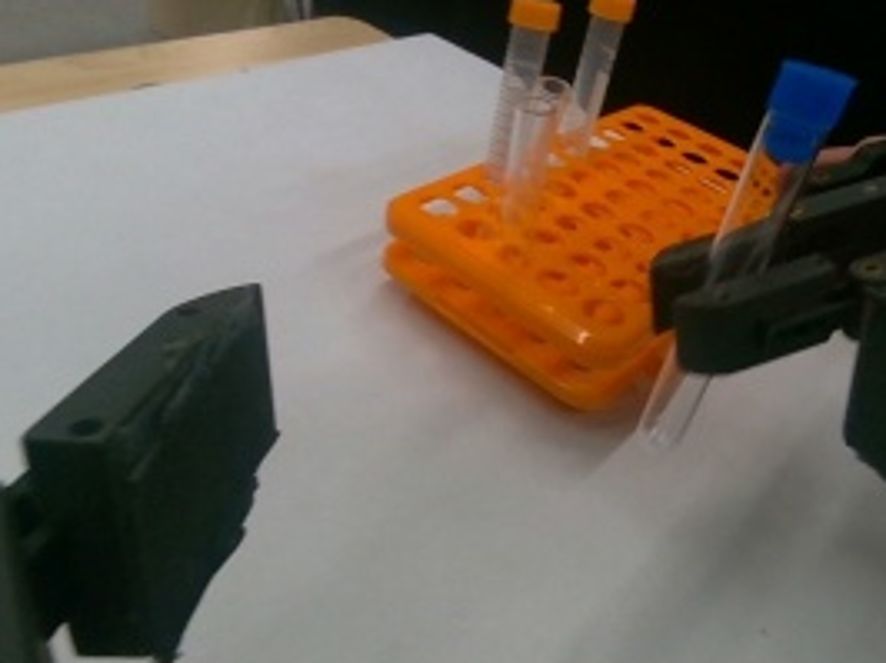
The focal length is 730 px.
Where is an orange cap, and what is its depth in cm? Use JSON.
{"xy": [531, 8], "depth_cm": 31.0}
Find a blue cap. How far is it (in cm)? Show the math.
Position in the image: (811, 88)
Endpoints: (785, 157), (820, 67)
Span in the image = √((820 - 785)² + (157 - 67)²) = 97 px
Real span ≈ 2.0 cm
Distance = focal length · real span / span in the image = 730 · 2.0 / 97 = 15.1 cm
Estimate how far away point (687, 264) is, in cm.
19.1
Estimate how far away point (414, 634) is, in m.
0.220
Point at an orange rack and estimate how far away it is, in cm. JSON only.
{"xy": [537, 288], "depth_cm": 29.0}
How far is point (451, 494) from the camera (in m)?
0.263
